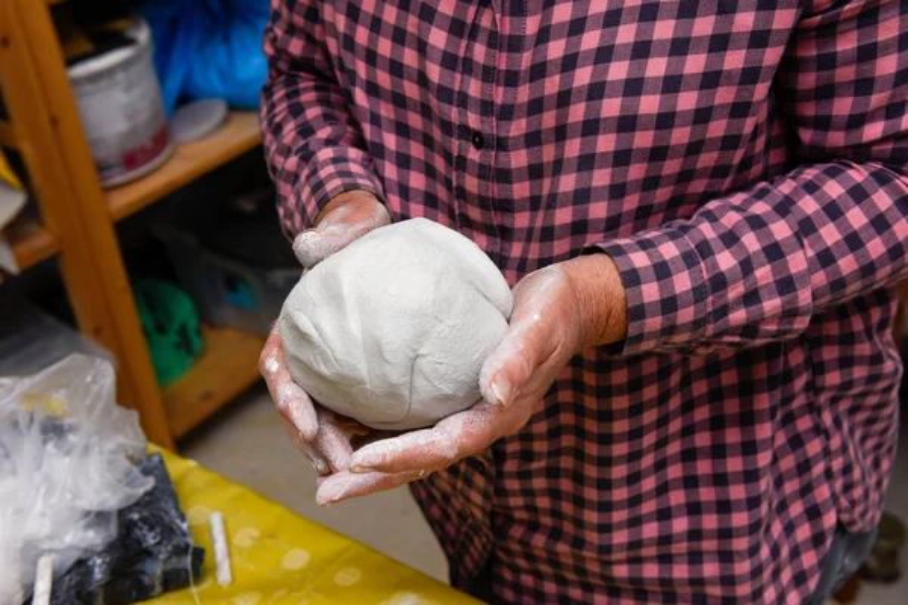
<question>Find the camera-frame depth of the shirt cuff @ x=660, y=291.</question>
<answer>Approx. 100.7 cm</answer>
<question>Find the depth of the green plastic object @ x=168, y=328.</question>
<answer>Approx. 203.1 cm</answer>
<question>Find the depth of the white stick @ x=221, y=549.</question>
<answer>Approx. 117.1 cm</answer>
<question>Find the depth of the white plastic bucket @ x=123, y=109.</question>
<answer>Approx. 165.9 cm</answer>
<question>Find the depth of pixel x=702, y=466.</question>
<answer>Approx. 112.9 cm</answer>
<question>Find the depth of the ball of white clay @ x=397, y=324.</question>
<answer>Approx. 102.6 cm</answer>
